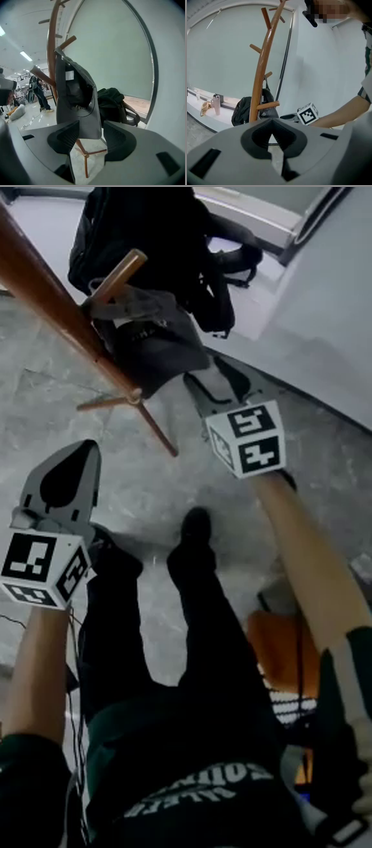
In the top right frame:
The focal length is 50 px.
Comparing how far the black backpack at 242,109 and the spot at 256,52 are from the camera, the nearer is the black backpack at 242,109.
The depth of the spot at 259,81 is 0.167m.
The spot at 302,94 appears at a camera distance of 0.542m.
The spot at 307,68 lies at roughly 0.506m from the camera.
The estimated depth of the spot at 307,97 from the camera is 0.564m.
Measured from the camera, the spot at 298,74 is 0.489m away.
